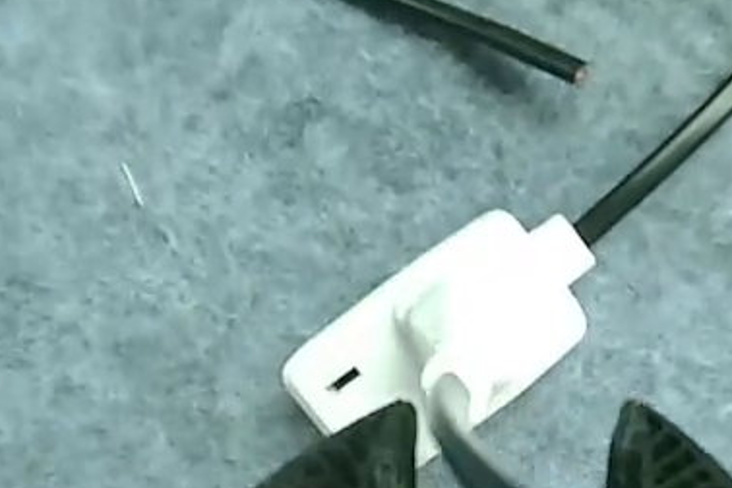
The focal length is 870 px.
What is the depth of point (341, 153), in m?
0.166
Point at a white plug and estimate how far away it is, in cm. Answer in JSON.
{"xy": [516, 318], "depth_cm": 14.8}
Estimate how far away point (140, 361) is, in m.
0.171
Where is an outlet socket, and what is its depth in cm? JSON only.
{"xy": [353, 374], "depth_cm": 15.3}
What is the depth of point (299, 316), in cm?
17.0
